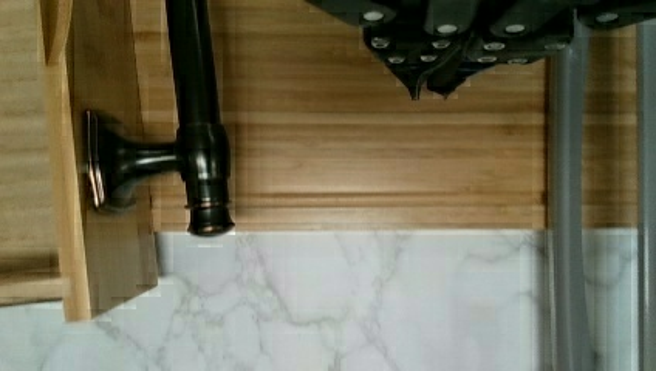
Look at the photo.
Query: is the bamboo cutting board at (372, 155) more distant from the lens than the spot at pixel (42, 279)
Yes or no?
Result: Yes
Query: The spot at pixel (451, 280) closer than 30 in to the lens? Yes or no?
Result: Yes
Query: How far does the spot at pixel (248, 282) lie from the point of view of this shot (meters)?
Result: It's 0.336 m away.
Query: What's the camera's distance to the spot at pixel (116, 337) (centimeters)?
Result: The camera is 33.3 cm from the spot at pixel (116, 337).
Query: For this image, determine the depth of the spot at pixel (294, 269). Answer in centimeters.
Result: I'd estimate 33.6 cm.
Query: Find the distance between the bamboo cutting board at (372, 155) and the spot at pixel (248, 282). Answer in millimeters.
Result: Close to 124 mm.
